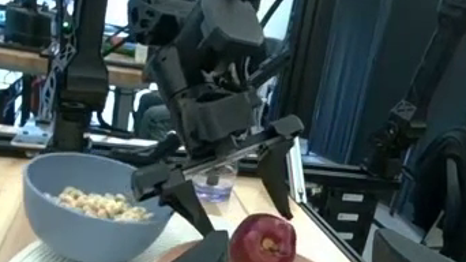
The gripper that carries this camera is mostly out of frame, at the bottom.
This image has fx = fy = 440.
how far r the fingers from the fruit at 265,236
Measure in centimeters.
31.9cm

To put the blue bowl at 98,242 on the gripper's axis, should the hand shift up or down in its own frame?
down

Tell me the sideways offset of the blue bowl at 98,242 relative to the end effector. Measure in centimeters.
left by 15.9cm

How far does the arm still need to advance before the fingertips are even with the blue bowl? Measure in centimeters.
25.7cm

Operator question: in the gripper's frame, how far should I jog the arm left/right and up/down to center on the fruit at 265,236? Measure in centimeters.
left by 0.8cm / down by 14.7cm

